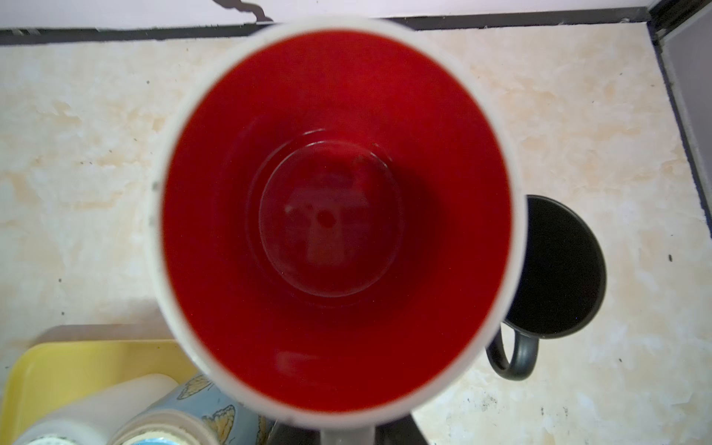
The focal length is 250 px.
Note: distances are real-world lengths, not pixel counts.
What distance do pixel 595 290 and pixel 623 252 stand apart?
0.16m

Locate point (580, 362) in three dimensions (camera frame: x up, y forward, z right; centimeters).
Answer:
(-14.0, 24.6, 23.2)

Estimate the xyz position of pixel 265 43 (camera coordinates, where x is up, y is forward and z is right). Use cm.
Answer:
(3.5, 5.6, -1.8)

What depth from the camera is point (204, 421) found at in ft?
0.48

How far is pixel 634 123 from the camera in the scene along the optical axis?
294 mm

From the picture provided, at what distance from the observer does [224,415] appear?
0.517 ft

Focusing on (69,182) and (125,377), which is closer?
(125,377)

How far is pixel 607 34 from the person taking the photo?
0.32 meters

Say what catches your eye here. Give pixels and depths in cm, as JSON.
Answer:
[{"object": "black mug", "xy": [558, 265], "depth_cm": 19.5}]

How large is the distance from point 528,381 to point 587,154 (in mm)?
244

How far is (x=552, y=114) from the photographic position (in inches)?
11.80

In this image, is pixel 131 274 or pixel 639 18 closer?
pixel 131 274

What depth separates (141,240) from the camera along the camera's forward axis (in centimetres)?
28.5

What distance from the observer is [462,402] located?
0.24 meters

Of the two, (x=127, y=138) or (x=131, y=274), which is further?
(x=127, y=138)

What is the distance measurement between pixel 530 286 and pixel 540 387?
4.16 inches

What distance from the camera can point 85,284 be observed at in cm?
27.6

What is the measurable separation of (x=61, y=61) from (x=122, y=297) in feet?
1.06
